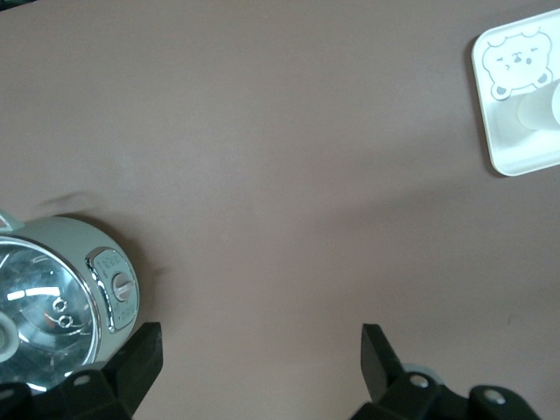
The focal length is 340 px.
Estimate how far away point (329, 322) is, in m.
0.570
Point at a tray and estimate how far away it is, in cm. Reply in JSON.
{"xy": [512, 148], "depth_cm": 52.0}
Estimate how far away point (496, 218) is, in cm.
54.0
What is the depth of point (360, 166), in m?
0.532
